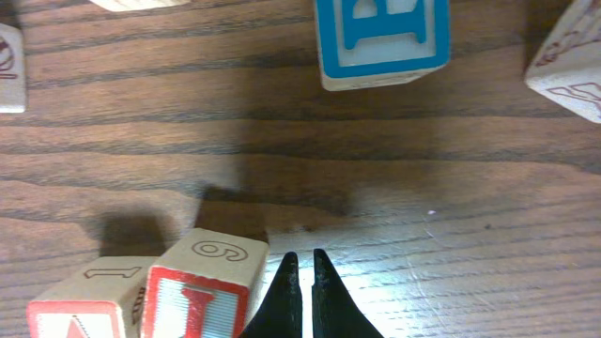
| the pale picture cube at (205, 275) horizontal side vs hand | left |
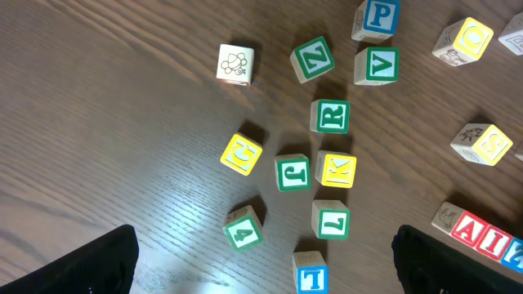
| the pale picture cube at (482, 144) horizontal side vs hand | right |
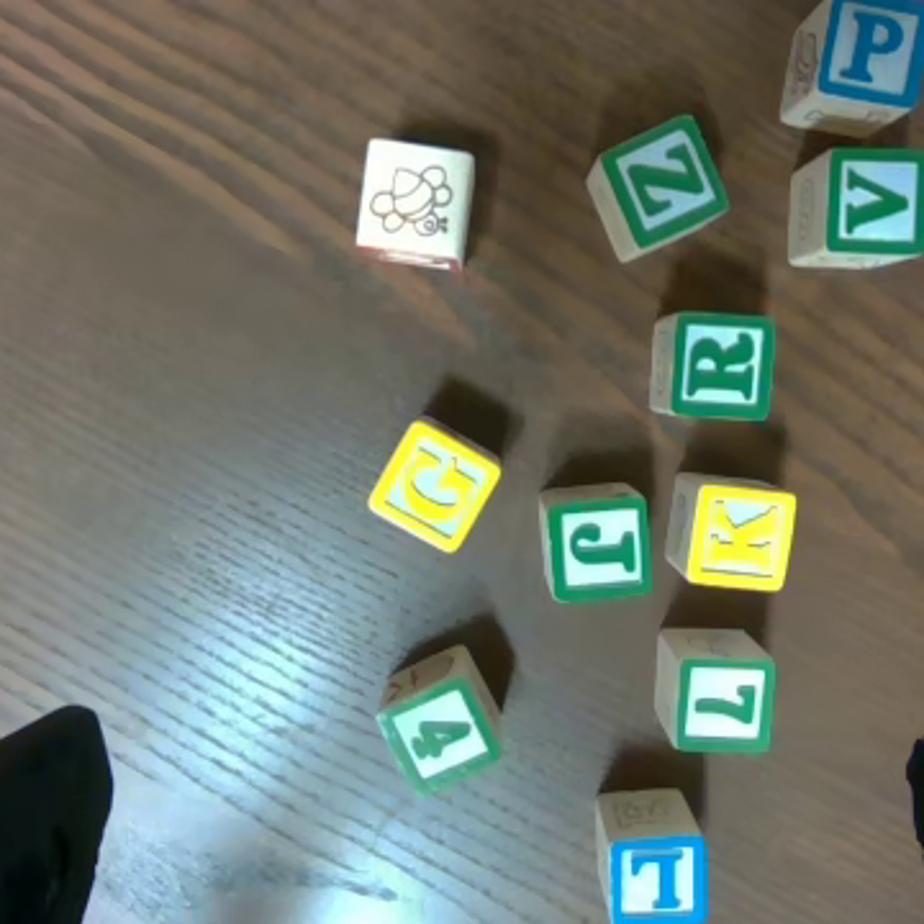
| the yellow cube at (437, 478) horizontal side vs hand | left |
